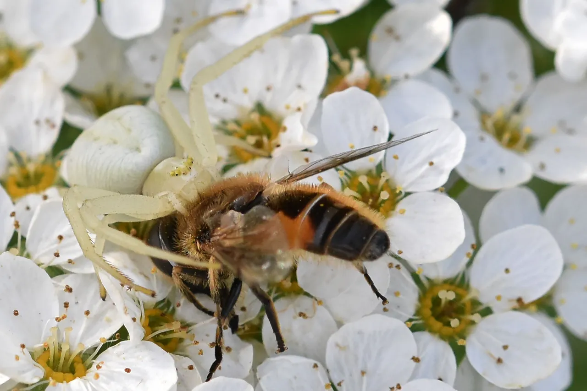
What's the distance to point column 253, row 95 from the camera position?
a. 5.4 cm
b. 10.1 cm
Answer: a
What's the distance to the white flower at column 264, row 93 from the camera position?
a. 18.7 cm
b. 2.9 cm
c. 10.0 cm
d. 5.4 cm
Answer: d
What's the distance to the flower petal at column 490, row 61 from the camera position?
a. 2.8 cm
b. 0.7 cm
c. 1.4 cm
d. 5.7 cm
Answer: d
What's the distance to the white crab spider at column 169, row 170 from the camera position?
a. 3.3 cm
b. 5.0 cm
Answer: b
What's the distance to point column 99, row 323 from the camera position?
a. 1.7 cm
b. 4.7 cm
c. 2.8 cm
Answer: b
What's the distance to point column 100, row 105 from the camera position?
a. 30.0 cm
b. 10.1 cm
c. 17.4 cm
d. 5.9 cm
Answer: d
